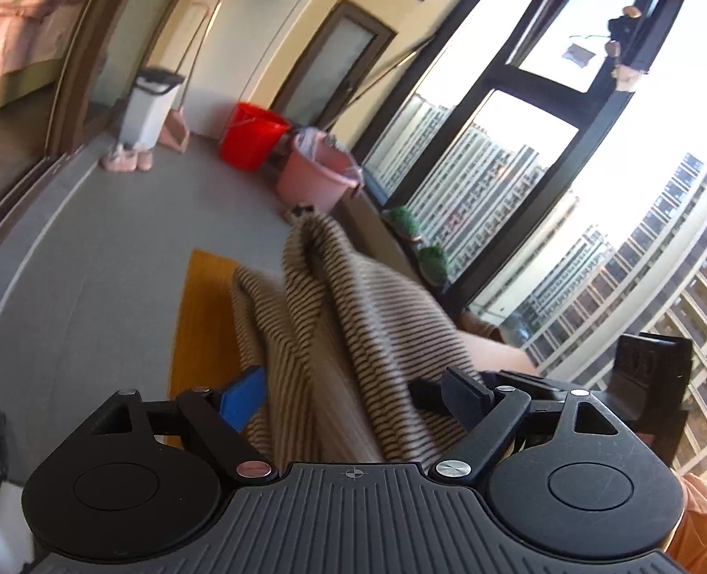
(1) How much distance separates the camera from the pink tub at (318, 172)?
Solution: 1.60 m.
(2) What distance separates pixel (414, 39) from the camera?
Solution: 1.73 m.
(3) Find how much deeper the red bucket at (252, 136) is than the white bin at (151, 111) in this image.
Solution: 0.48 m.
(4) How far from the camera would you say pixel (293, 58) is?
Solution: 1.66 m.
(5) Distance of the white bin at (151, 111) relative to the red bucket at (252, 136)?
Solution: 0.59 m.
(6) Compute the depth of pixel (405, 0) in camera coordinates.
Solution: 1.52 m.
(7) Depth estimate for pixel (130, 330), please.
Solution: 0.70 m.
